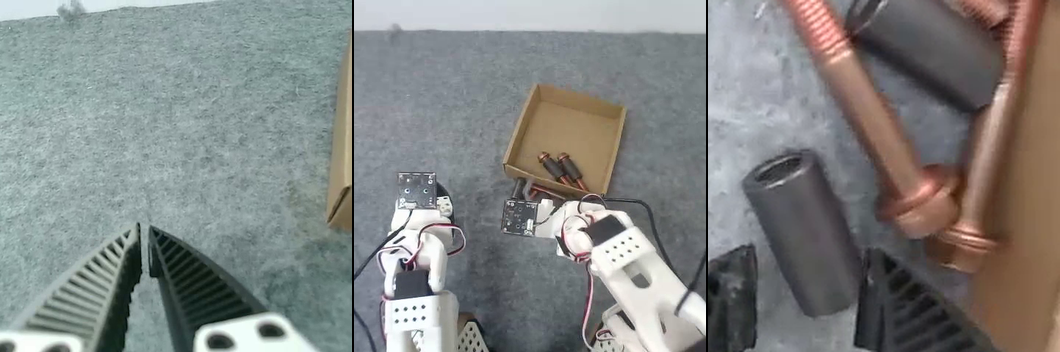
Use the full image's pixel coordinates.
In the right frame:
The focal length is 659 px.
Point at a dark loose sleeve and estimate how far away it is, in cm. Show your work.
Pixel: (801, 233)
Edge pixels: (774, 158), (844, 309)
Span in pixels = sqrt((844 - 774)^2 + (309 - 158)^2) = 166 px
Physical span ≈ 3.9 cm
Distance from the camera = focal length * physical span / span in pixels = 659 * 3.9 / 166 = 15.5 cm
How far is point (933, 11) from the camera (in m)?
0.146
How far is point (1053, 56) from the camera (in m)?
0.153
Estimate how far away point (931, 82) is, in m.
0.154
